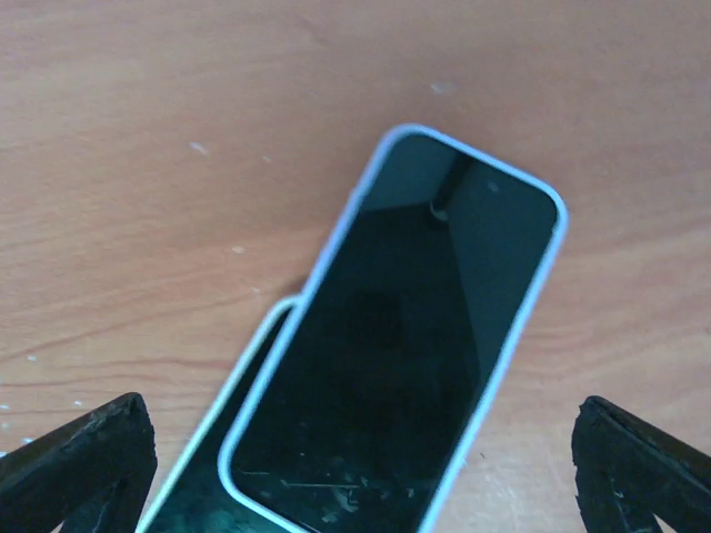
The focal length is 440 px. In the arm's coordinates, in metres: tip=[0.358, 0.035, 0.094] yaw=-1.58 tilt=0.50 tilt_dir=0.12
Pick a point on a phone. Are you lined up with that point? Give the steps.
Phone: at (367, 404)
Where the gripper would land: (375, 359)
Error right in the picture ~ -0.003 m
Error up in the picture ~ -0.015 m
Picture right, in the arm's axes = (cos(yaw), sin(yaw)) = (cos(-1.58), sin(-1.58)) = (-0.009, -1.000)
Picture up, in the arm's axes = (-sin(yaw), cos(yaw)) = (1.000, -0.009)
Move = error right * picture right + error up * picture up = -0.003 * (-0.009, -1.000) + (-0.015) * (1.000, -0.009) = (-0.015, 0.003) m
Goal = tip + move = (0.358, 0.035) + (-0.015, 0.003) = (0.343, 0.038) m
Length of the move = sqrt((-0.015)**2 + 0.003**2) = 0.015 m
Lined up (within 0.02 m)? 0.015 < 0.02, so yes
